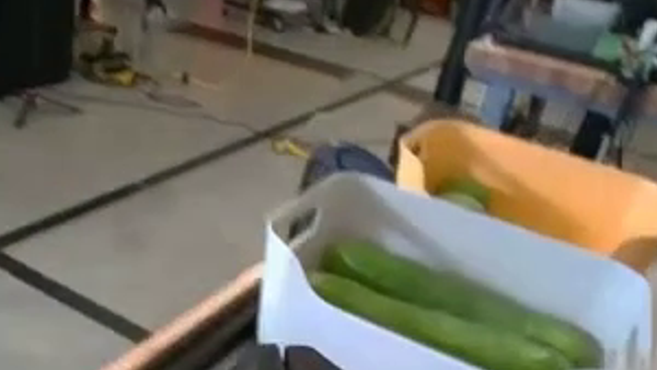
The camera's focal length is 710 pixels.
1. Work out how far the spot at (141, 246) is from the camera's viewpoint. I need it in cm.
Roughly 227.4 centimetres.
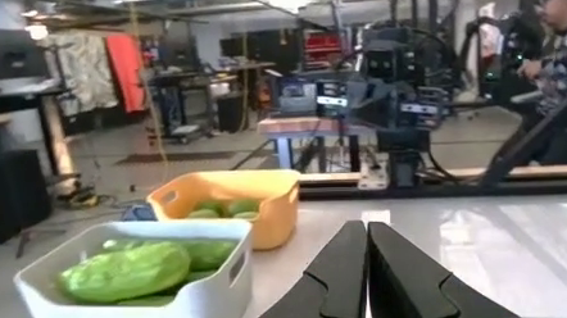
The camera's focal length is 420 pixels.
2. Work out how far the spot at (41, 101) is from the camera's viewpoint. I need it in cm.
Roughly 407.8 centimetres.
